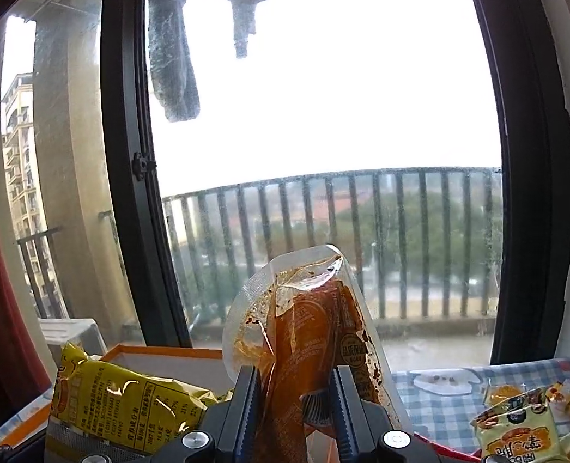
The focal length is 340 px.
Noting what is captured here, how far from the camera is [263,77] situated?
61.2cm

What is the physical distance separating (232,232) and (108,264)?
6.512ft

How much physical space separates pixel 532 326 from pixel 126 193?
0.863 metres

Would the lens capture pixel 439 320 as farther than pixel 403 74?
Yes

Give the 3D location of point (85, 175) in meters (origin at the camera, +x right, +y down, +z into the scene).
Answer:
(-1.426, -0.461, 2.104)

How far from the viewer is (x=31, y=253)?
2.026 meters

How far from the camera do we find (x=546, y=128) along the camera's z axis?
0.431 meters

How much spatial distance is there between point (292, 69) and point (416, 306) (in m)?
0.526

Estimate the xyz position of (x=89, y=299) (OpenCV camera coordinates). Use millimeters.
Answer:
(-1513, 465, 2235)

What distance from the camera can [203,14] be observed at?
1.996ft

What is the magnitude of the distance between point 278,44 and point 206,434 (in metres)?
0.671

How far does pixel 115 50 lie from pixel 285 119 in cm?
41.7

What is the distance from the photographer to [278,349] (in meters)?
0.120

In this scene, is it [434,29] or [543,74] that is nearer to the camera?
[543,74]

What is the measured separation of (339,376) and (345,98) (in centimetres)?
57.7

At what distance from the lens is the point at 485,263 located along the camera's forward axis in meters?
0.571

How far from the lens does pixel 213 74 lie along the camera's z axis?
2.074 ft

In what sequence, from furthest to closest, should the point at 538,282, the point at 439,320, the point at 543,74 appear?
1. the point at 439,320
2. the point at 538,282
3. the point at 543,74

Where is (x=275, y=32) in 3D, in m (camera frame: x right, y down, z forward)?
(-0.021, -0.402, 0.587)

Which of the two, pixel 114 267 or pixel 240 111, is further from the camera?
pixel 114 267

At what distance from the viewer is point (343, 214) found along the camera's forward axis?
63.1cm

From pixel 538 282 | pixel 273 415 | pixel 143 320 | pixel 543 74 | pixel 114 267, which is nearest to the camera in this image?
pixel 273 415

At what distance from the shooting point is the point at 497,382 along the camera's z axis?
0.359 metres
